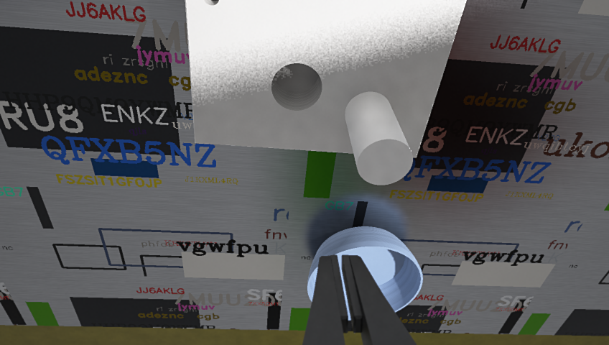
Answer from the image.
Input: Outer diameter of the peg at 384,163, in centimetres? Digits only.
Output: 2.1
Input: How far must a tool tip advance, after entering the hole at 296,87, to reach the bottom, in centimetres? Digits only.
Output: 1.9
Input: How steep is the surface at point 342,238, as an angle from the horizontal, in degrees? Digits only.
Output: 73
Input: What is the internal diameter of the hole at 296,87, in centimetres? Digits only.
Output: 2.2
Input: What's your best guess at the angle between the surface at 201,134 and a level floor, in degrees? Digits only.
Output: 0
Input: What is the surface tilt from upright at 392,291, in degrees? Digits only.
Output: 17
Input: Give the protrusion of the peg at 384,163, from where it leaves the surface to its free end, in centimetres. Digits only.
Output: 4.0
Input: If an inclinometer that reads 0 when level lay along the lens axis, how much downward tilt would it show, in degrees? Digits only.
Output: 54
